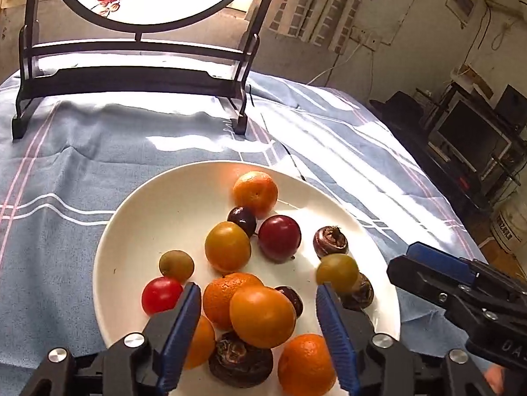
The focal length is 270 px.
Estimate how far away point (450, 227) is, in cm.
41.6
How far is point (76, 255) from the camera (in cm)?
18.5
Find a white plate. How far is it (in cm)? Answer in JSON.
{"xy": [173, 210], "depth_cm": 23.6}
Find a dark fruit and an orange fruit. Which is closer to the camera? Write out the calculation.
Dark fruit: at (278, 234), depth ~ 22.9 cm
Orange fruit: at (305, 368), depth ~ 14.8 cm
Compare the depths: 14.8 < 22.9
Closer to the camera: orange fruit
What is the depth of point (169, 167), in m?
0.299
